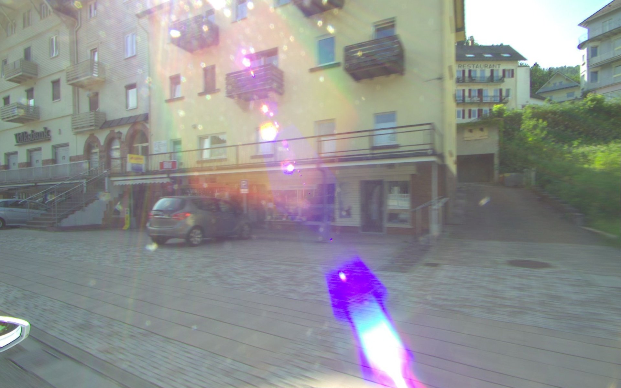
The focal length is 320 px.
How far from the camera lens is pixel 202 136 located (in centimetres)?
1820

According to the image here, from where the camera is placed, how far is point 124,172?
17.5 meters

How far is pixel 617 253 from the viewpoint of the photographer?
7.20m

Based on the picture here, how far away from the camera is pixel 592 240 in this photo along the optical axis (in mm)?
8643

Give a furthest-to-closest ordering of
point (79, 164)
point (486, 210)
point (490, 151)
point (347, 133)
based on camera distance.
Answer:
1. point (490, 151)
2. point (79, 164)
3. point (486, 210)
4. point (347, 133)

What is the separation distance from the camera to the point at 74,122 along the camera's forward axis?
22823 millimetres

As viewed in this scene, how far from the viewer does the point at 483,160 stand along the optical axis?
27.7m

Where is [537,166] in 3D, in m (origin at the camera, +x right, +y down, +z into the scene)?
(16.47, -2.33, 23.10)

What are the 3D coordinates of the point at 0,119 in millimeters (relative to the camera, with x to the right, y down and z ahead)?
(-28402, -7070, 29043)

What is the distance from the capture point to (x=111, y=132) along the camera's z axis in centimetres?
2181

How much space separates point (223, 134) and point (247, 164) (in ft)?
8.15

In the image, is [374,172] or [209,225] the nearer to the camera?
[209,225]

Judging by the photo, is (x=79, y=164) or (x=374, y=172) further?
(x=79, y=164)

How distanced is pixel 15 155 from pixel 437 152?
35851 mm

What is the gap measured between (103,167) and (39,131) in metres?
9.44

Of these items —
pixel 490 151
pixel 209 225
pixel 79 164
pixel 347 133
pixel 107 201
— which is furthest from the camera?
pixel 490 151

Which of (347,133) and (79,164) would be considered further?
(79,164)

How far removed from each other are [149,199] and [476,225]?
60.2ft

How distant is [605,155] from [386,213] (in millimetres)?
21555

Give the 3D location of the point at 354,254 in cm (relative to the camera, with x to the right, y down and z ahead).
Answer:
(117, 141, 858)

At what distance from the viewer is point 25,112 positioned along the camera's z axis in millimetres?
24730

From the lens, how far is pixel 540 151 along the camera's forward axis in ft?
78.8

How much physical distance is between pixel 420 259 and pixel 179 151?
16357 millimetres
